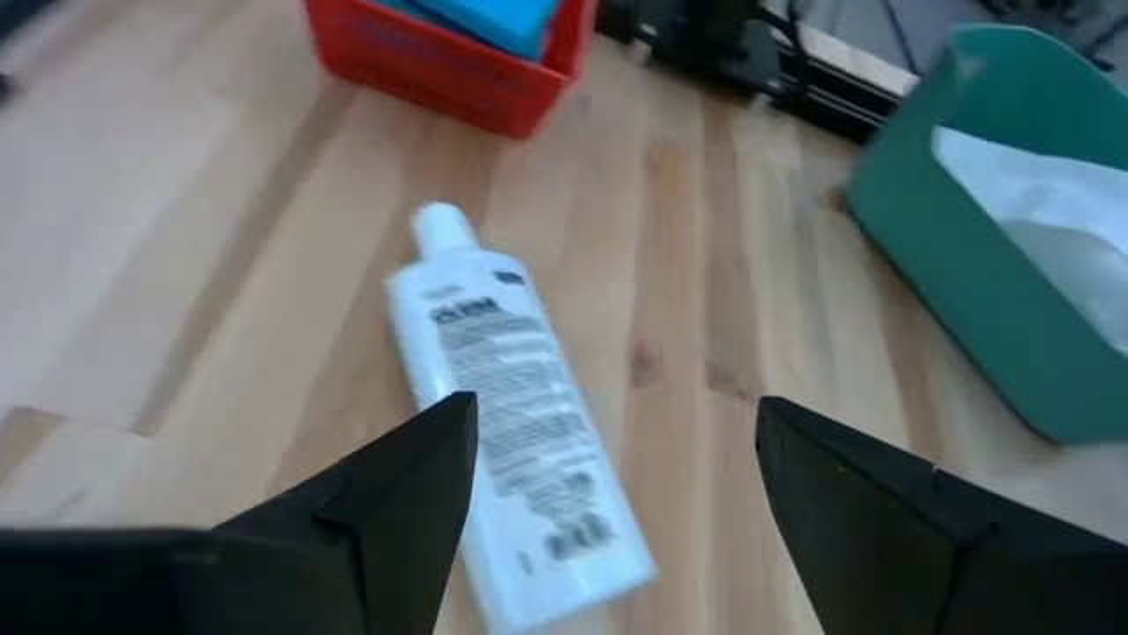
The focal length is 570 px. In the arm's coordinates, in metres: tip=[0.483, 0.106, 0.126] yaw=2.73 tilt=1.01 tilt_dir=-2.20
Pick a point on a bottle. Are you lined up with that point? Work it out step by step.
Bottle: pixel (513, 424)
Going straight down, the gripper lands at: (492, 550)
Gap right in the picture ≈ 0.004 m
Gap up in the picture ≈ 0.044 m
Picture right, in the arm's axes = (cos(yaw), sin(yaw)) = (cos(2.73), sin(2.73)) = (-0.916, 0.400)
Picture up, in the arm's axes = (-sin(yaw), cos(yaw)) = (-0.400, -0.916)
Move = gap right · picture right + gap up · picture up = 0.004 · (-0.916, 0.400) + 0.044 · (-0.400, -0.916) = (-0.021, -0.039) m
Target = tip + move = (0.483, 0.106) + (-0.021, -0.039) = (0.462, 0.067) m
Length of the move = √((-0.021)² + (-0.039)²) = 0.044 m
Lined up (within 0.02 m)? 0.044 ≥ 0.02, so no
